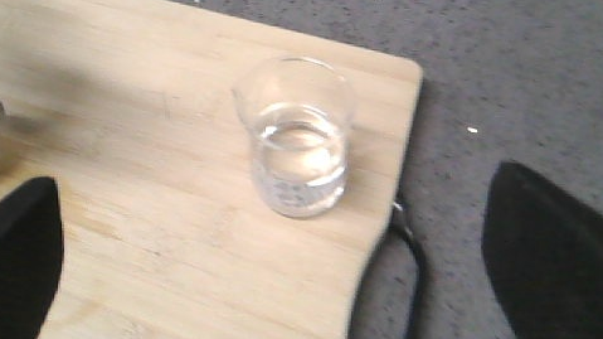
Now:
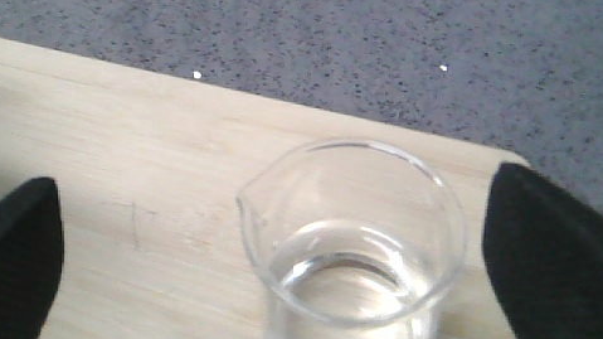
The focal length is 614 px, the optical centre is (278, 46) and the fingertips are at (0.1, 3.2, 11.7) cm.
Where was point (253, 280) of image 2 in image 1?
[242, 136]
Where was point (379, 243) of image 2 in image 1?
[312, 112]
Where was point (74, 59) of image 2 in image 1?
out of view
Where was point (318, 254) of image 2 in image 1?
[280, 122]
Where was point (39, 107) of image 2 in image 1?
[89, 26]
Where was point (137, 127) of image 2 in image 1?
[160, 41]
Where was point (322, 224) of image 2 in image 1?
[281, 105]
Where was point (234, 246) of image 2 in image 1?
[230, 117]
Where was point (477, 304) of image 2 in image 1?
[376, 150]
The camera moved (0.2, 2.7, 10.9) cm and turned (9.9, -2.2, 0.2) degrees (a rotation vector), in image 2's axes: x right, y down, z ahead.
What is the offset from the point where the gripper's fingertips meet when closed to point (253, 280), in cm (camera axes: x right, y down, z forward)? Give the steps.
In image 1: (242, 136)
Lens distortion: small, but the shift is too small to rely on once the turn is undone
Estimated depth: about 19.1 cm
Right of the camera = (x - centre x) * depth / focal length = (253 - 278) * 19.1 / 614 = -0.8 cm
Down from the camera = (y - centre y) * depth / focal length = (280 - 46) * 19.1 / 614 = 7.3 cm
From the fingertips = (right, down, depth) - fingertips = (-0.8, 7.3, 19.1) - (0.1, 3.2, 11.7) = (-0.9, 4.1, 7.4) cm
Between the fingers? no
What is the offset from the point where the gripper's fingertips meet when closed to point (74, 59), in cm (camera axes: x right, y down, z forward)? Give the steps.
In image 1: out of view, so can't triangulate
Estimated depth: about 28.4 cm
Right of the camera = (x - centre x) * depth / focal length = (74 - 278) * 28.4 / 614 = -9.4 cm
Down from the camera = (y - centre y) * depth / focal length = (59 - 46) * 28.4 / 614 = 0.6 cm
From the fingertips = (right, down, depth) - fingertips = (-9.4, 0.6, 28.4) - (0.1, 3.2, 11.7) = (-9.5, -2.6, 16.7) cm
Between the fingers? no
